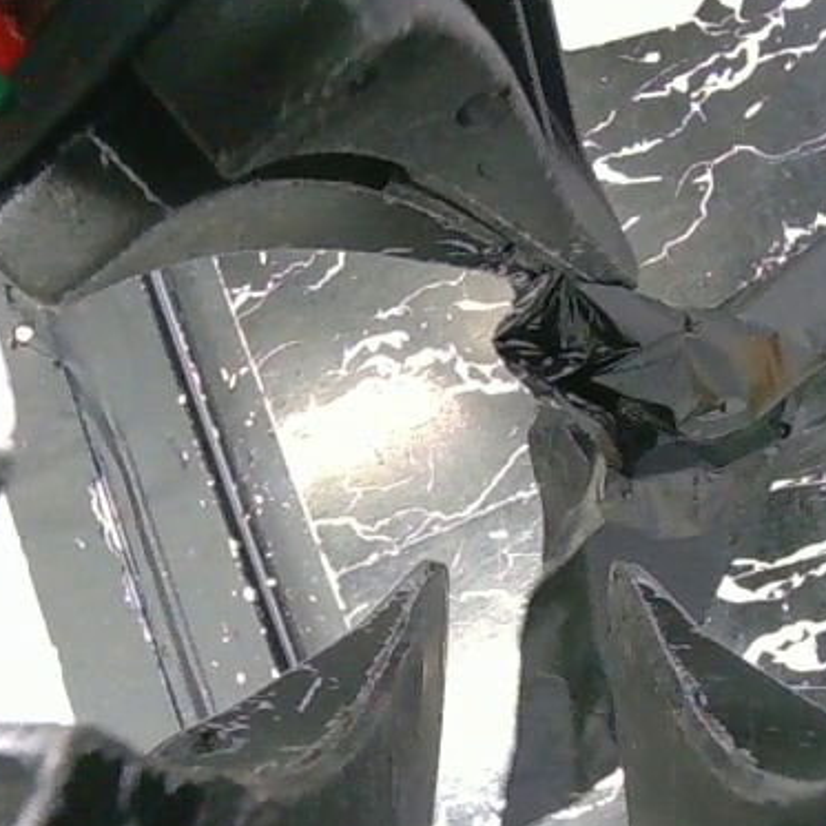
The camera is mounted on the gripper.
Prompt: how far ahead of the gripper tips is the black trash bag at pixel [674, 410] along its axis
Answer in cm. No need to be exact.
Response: 5cm

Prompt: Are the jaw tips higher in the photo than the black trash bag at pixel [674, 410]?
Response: nope

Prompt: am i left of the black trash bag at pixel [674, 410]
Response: yep

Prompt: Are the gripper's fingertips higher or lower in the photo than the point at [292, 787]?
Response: higher

